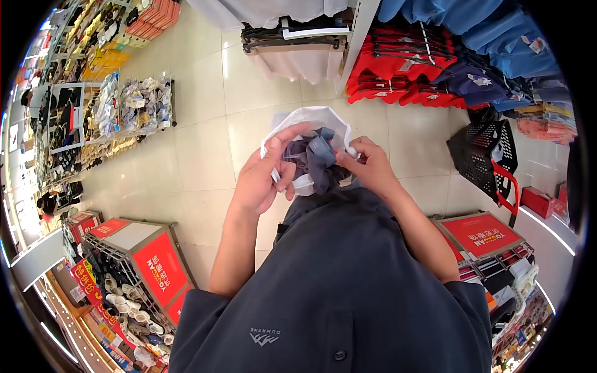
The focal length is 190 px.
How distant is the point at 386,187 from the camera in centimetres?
29.3

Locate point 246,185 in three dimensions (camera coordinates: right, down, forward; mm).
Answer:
(-62, 0, 264)

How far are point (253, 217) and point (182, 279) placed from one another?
192.6cm

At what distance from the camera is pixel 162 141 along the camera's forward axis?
5.201ft

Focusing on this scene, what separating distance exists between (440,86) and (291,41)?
837 millimetres

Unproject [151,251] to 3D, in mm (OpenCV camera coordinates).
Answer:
(-1304, 630, 1371)

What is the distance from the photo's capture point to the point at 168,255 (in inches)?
59.46

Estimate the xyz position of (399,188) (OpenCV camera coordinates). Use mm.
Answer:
(188, 6, 290)

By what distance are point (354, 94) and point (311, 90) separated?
1.281 ft

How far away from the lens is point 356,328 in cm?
14.2

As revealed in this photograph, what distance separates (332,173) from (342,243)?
0.581 feet

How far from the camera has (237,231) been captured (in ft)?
0.97

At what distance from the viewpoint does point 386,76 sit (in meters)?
0.58

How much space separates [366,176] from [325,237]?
12.4cm

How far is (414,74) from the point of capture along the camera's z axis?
51.6 cm

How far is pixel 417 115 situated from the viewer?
1.08 m

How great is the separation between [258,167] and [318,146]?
177 mm

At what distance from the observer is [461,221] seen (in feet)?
3.33
